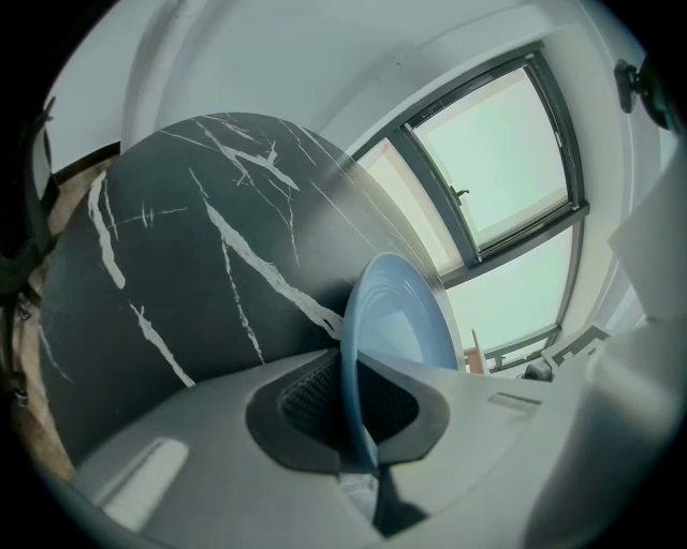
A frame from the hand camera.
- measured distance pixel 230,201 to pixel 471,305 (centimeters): 144.4
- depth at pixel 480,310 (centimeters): 104.3
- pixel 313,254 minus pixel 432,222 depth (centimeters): -66.9
